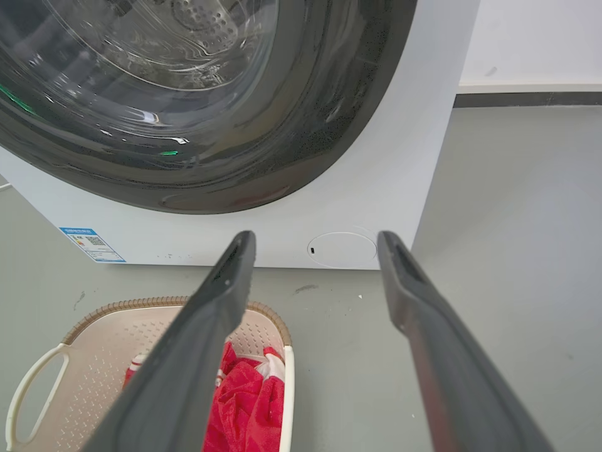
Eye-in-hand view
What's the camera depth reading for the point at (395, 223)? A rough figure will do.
45 centimeters.
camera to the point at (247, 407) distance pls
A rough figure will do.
39 centimeters.
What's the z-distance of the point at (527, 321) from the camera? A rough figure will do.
50 centimeters.
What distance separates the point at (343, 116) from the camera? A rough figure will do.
28 centimeters.
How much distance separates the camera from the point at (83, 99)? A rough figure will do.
36 centimeters.
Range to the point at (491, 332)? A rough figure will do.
50 centimeters.
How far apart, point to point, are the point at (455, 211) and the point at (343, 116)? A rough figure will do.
50 centimeters.
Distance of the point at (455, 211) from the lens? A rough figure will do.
67 centimeters.
